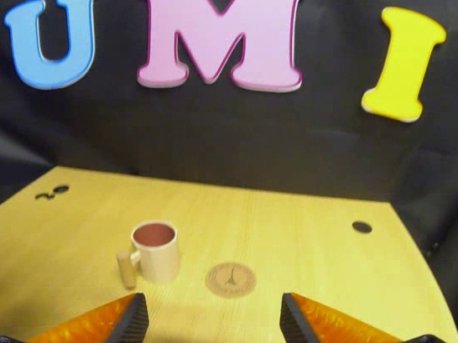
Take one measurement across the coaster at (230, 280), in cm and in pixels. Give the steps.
Physical size ≈ 8.7 cm
Edges: (205, 280), (256, 280)
Size in pixels = 256 - 205 = 51 px
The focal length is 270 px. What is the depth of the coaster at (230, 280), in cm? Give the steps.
Depth = focal length · physical size / size in pixels = 270 · 8.7 / 51 = 46.1 cm
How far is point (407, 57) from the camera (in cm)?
41.4
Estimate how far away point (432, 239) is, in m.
0.655
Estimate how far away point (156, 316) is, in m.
0.357
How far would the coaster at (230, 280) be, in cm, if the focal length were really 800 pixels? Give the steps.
Depth = focal length · physical size / size in pixels = 800 · 8.7 / 51 = 136.5 cm
